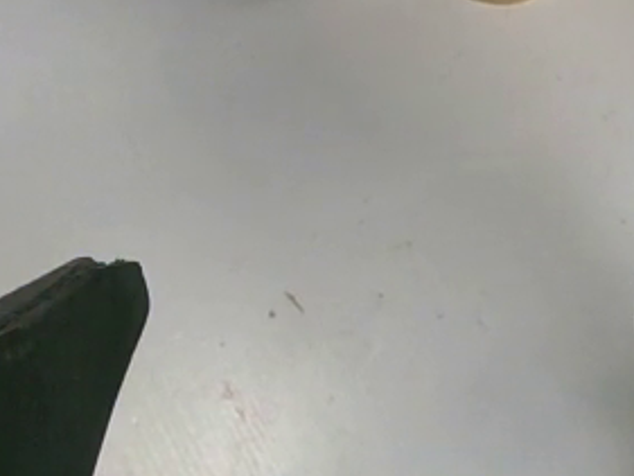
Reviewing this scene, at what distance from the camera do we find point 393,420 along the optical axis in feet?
1.764

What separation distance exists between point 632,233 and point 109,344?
0.568m

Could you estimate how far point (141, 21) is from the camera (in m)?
0.556

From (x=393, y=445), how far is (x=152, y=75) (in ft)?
0.878

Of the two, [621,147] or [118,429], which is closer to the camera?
[118,429]

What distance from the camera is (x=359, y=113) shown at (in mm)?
593

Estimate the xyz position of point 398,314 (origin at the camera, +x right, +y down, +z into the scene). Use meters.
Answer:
(0.052, 0.047, 0.559)

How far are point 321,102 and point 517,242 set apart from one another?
166 millimetres

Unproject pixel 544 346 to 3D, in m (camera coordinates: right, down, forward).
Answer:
(0.153, 0.072, 0.591)

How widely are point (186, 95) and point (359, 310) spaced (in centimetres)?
17.1

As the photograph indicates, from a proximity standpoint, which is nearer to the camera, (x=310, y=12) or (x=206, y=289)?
(x=206, y=289)

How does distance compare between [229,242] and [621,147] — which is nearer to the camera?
[229,242]

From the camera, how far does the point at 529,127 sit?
641mm

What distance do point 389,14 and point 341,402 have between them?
278 mm

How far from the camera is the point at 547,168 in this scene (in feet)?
2.084

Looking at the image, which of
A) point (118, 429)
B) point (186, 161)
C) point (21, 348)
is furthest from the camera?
point (186, 161)

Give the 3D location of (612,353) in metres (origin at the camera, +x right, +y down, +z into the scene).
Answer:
(0.205, 0.079, 0.608)

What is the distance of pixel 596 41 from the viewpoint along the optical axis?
694 mm

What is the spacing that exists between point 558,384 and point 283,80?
0.890 ft

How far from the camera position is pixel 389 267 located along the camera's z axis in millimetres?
567

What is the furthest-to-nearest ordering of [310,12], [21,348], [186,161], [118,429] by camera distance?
[310,12]
[186,161]
[118,429]
[21,348]

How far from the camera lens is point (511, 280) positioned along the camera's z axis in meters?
0.595

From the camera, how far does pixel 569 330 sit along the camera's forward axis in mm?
601
